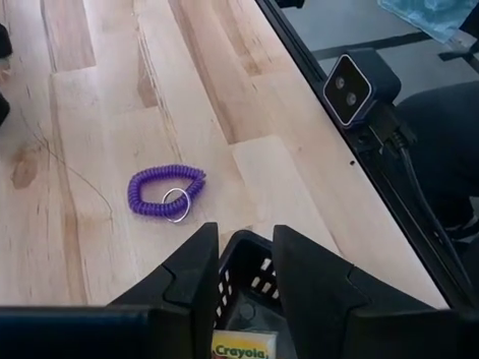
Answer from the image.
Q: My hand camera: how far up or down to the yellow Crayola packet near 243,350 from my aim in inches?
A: down 3.0
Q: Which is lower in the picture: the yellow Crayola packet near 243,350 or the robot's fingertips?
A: the yellow Crayola packet near 243,350
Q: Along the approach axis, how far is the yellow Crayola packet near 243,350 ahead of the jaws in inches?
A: 1.1
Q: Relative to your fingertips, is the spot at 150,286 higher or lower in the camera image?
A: lower
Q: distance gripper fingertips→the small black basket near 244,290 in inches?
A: 3.9
